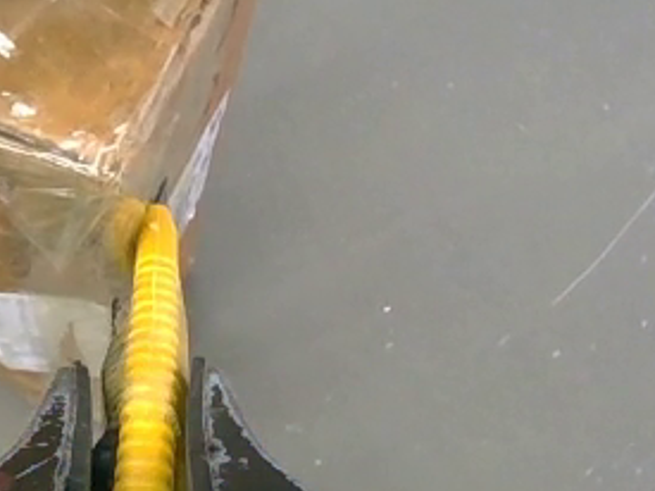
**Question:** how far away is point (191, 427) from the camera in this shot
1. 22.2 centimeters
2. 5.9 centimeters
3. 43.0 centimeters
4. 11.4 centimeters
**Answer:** 4

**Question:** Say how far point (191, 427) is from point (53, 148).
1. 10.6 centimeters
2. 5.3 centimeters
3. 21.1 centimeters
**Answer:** 2

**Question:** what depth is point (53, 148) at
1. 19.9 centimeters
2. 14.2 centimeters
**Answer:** 2

